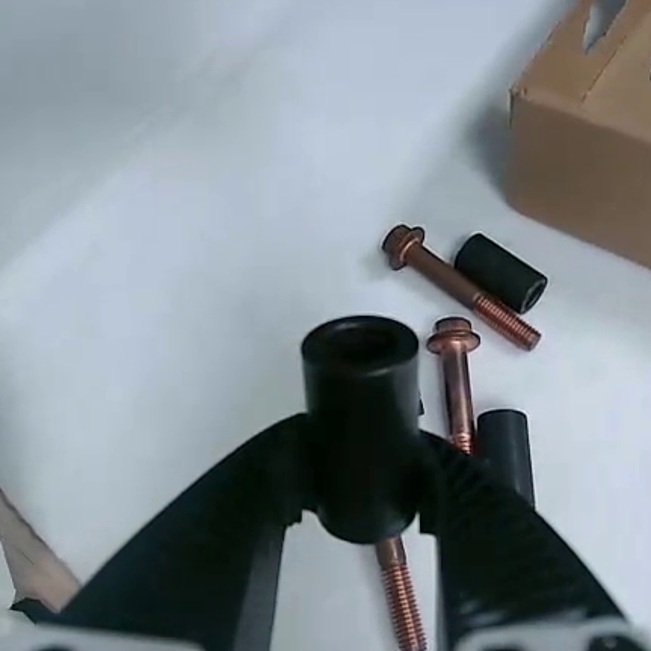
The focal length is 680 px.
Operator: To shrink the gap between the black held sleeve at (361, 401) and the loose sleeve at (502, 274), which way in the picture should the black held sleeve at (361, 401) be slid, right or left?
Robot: right
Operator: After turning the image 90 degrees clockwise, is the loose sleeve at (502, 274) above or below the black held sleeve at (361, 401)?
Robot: below
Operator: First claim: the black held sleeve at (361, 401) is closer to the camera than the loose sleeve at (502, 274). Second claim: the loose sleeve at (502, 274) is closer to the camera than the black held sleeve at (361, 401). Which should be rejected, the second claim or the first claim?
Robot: the second claim
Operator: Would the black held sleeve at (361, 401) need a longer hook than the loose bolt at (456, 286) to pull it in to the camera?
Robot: no
